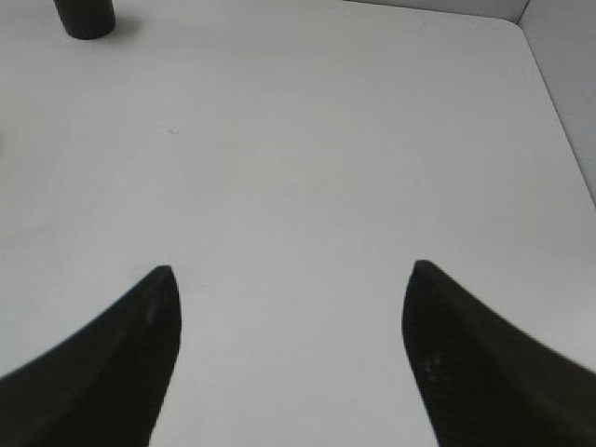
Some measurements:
The camera sees the spot at pixel (358, 359) at a depth of 31.9 cm.
Comparing the spot at pixel (74, 315) and the spot at pixel (3, 191), the more distant object is the spot at pixel (3, 191).
When the spot at pixel (398, 33) and the spot at pixel (363, 384) are compared by distance to the camera, the closer is the spot at pixel (363, 384).
As the crow flies, the spot at pixel (74, 315) to the spot at pixel (358, 359) is 20.1 cm.
The camera is separated from the spot at pixel (252, 210) by 38.7 cm.
The actual distance between the spot at pixel (543, 206) and the spot at pixel (3, 191) is close to 46.5 cm.
The spot at pixel (543, 206) lies at roughly 41.4 cm from the camera.
